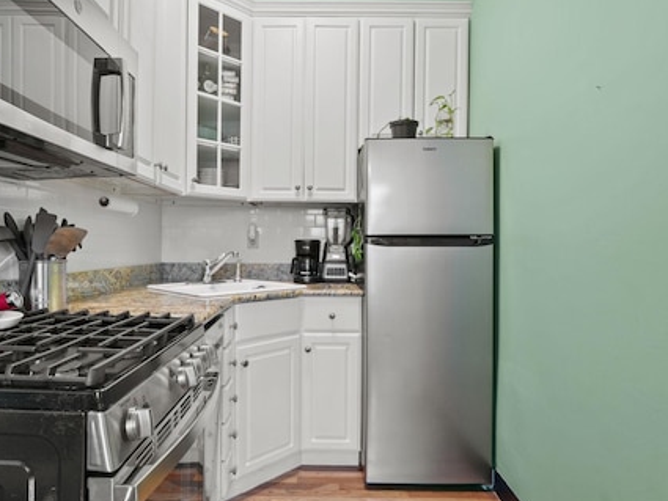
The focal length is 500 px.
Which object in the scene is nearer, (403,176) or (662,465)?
(662,465)

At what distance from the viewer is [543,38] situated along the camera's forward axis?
199cm

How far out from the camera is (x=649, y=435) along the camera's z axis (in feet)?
4.41

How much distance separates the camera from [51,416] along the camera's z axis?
788 millimetres

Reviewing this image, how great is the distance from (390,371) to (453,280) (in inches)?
20.8

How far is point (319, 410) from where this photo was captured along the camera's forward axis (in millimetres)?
2578

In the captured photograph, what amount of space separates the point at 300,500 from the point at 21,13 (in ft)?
6.99

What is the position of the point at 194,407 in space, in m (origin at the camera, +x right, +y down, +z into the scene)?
(-0.36, 0.40, 1.27)

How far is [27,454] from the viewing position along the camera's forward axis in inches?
31.0

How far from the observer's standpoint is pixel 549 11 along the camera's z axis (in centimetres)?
194

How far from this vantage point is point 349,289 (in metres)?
2.60

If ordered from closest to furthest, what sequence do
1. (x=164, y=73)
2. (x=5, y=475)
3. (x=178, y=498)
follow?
(x=5, y=475) < (x=178, y=498) < (x=164, y=73)

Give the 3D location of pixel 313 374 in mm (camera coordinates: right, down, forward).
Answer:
(-109, 635, 2571)

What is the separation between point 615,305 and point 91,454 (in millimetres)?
1398

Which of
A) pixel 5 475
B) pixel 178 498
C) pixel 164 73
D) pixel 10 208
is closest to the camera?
pixel 5 475

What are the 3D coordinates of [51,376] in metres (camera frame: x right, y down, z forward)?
(-0.47, 0.21, 0.81)

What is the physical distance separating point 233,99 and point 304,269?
1059mm

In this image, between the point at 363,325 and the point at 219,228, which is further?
the point at 219,228

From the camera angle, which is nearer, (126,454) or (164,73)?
(126,454)

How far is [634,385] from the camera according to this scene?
4.61ft

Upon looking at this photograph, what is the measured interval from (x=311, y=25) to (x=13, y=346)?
96.2 inches

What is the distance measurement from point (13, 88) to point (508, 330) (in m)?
2.11

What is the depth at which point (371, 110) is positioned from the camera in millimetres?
2906
